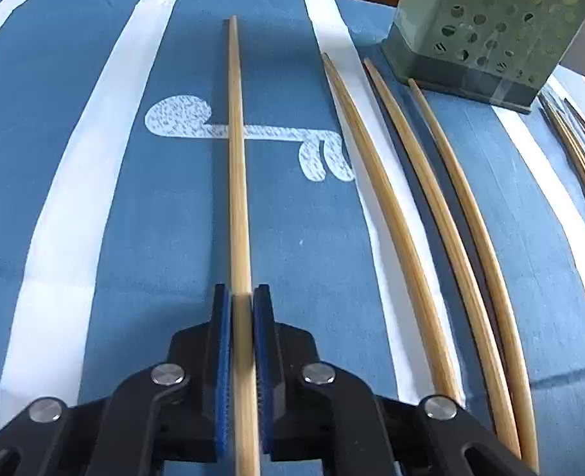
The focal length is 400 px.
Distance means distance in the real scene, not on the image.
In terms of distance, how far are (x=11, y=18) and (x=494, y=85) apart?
1.214 feet

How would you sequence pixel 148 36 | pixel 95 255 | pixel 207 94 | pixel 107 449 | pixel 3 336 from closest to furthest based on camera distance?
pixel 107 449 → pixel 3 336 → pixel 95 255 → pixel 207 94 → pixel 148 36

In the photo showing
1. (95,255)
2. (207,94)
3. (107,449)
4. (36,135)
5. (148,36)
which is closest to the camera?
(107,449)

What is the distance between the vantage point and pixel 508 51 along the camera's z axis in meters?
0.224

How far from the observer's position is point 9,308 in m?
0.112

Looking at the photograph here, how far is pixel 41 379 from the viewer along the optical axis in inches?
4.04

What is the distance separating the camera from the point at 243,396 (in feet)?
0.367

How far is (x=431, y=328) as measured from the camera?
0.143 meters

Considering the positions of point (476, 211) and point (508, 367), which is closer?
point (508, 367)

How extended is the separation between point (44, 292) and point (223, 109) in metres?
0.124

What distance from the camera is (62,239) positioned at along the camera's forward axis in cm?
13.2

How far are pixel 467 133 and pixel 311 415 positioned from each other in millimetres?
212

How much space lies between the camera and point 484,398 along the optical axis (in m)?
0.132

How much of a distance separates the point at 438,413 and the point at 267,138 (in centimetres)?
14.8

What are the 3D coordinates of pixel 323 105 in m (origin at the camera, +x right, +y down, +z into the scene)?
(0.019, -0.073, 0.210)

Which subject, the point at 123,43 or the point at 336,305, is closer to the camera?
the point at 336,305

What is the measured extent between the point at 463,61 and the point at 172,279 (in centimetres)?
22.9

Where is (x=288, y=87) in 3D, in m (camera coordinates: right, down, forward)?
(-0.001, -0.086, 0.214)

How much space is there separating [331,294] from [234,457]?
0.068 metres

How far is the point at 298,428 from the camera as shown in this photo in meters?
0.069

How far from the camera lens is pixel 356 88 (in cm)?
22.7

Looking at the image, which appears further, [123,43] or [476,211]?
[123,43]

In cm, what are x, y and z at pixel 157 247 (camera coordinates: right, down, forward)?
(-5.0, 0.4, 14.0)
